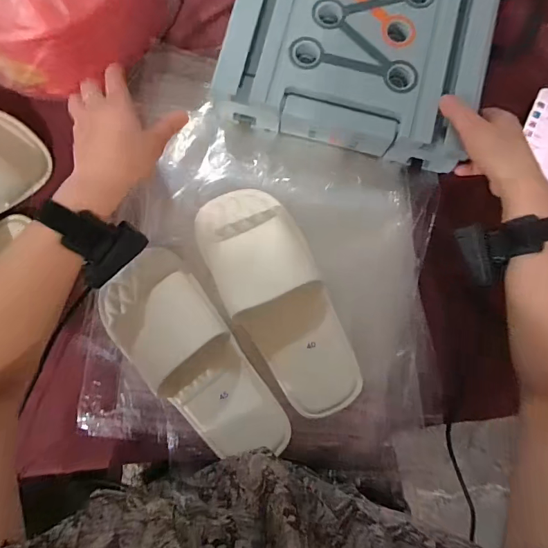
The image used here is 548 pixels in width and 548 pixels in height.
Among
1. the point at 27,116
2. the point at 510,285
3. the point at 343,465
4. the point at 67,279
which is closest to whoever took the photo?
the point at 67,279

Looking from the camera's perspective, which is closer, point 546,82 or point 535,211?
point 535,211

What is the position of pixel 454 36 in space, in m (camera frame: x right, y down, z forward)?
(0.209, -0.274, 0.446)

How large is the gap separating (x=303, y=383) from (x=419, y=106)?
0.335 m

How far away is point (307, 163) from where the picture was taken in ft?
1.567

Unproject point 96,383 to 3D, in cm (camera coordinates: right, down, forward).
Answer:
(-20.2, 12.5, 44.0)

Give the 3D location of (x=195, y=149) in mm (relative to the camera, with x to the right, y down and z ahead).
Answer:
(-96, -152, 470)

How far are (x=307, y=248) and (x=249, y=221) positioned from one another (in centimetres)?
7.6

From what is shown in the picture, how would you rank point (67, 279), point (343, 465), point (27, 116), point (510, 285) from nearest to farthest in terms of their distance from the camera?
point (67, 279) < point (510, 285) < point (343, 465) < point (27, 116)

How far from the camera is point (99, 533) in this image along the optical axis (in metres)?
0.320

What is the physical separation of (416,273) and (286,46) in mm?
301

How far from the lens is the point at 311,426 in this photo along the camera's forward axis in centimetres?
45.1

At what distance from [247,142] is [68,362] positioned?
33.9 cm

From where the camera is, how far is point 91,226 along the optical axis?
33.9cm

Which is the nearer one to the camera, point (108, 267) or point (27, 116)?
point (108, 267)

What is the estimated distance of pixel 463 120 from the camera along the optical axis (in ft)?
1.353

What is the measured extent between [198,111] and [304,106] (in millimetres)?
135

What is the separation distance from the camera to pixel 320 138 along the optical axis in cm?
47.1

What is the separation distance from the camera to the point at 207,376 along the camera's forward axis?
43.4 centimetres

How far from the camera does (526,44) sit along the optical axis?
530 mm

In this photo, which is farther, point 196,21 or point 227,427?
point 196,21

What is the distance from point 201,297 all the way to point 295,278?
0.104 m

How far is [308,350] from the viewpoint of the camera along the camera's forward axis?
1.429ft
